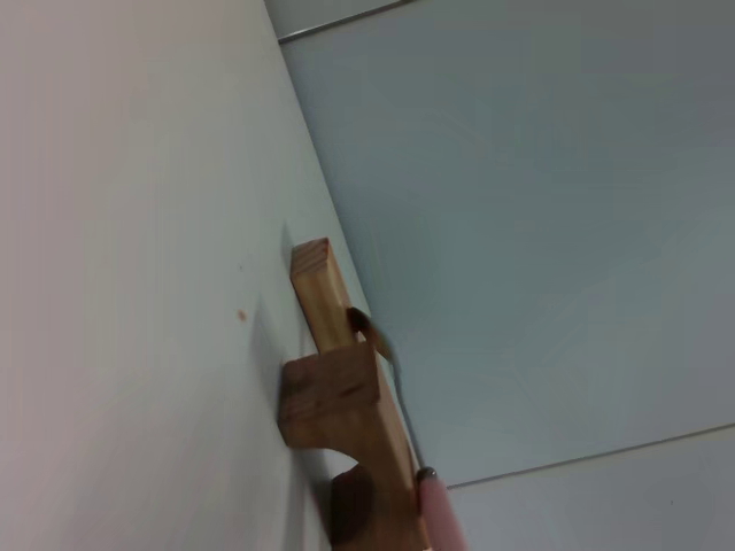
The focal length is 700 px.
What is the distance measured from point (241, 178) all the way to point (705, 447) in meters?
0.531

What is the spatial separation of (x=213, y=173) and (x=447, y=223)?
0.340 m

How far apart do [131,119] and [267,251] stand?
96 millimetres

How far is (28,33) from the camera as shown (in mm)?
112

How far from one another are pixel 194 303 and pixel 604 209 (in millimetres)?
428

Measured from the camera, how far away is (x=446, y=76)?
0.474 meters

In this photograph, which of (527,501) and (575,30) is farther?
(527,501)

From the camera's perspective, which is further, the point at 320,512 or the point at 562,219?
the point at 562,219

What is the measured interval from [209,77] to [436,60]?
0.892 feet

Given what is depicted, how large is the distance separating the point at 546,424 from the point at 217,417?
0.497m

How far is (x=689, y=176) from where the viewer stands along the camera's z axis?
1.668 feet

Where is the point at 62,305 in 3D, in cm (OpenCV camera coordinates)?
(-4.2, 0.4, 9.9)

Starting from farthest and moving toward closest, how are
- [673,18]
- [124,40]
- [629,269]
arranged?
[629,269] > [673,18] > [124,40]

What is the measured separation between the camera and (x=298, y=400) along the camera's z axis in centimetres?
19.5

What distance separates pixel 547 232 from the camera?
52.5cm

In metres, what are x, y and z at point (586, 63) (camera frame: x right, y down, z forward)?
(0.152, -0.144, 0.473)

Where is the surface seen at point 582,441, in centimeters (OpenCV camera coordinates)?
(19.1, 14.0, 60.4)

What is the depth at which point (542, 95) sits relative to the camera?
0.481m

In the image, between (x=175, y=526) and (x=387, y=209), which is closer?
(x=175, y=526)

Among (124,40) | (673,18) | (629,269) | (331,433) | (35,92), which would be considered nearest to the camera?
(35,92)

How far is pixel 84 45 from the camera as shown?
5.24 inches

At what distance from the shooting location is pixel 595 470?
0.614 metres

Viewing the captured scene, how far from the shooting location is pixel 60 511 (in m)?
0.086
